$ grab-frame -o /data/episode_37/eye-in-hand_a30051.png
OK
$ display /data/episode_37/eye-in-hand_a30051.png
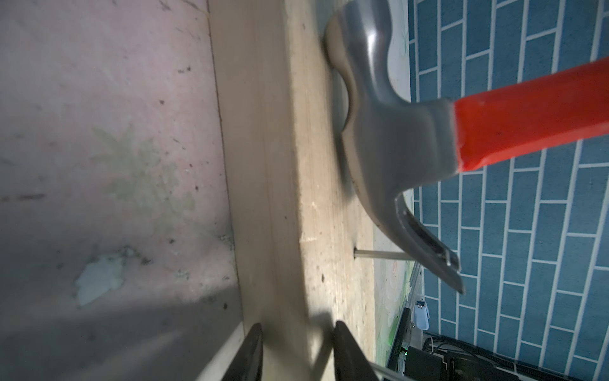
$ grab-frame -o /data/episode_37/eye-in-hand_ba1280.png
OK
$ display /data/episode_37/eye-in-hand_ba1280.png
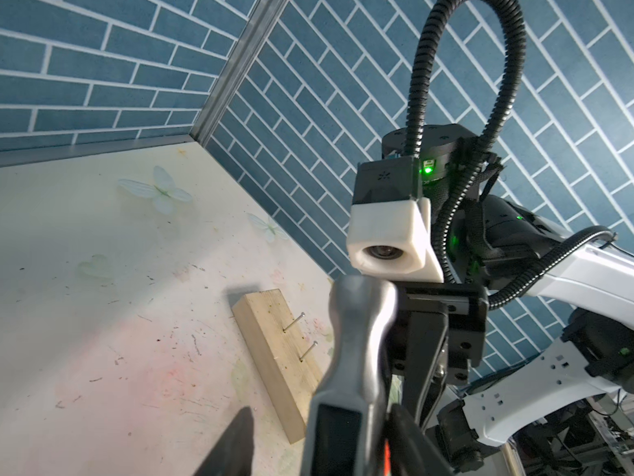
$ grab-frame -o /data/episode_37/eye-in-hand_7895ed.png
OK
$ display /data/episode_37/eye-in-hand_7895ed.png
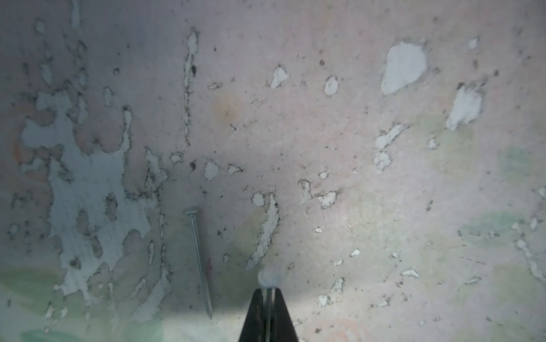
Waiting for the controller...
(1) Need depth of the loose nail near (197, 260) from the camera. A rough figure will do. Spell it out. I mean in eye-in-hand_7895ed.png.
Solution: Four inches
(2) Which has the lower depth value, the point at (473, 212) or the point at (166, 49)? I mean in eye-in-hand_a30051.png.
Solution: The point at (166, 49)
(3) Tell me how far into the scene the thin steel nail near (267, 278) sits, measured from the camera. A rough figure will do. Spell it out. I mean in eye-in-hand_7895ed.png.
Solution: Four inches
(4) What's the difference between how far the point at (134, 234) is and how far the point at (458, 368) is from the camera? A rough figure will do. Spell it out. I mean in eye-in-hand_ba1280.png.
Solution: Nine inches
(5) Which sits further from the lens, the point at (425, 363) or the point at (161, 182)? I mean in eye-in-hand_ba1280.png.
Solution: The point at (161, 182)
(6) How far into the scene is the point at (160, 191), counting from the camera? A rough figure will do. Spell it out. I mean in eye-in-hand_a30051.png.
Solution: Three inches
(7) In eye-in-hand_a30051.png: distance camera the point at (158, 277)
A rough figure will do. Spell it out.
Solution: Three inches
